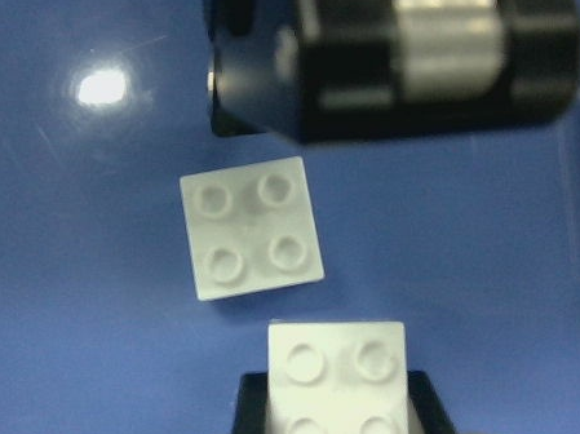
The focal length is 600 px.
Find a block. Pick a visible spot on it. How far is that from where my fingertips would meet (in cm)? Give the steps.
Where the fingertips would meet: at (333, 410), depth ≈ 16.0 cm
Block: at (251, 225), depth ≈ 15.0 cm
Ahead = object depth - fingertip depth = 15.0 - 16.0 = -1.0 cm
Right of the fingertips ≈ -2.1 cm
Down from the fingertips ≈ -5.0 cm
Straight-line distance = √(ahead² + right² + down²) = √((-1.0)² + (-2.1)² + (-5.0)²) = 5.5 cm
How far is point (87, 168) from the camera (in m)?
0.17
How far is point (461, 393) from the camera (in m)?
0.16
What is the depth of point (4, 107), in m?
0.18
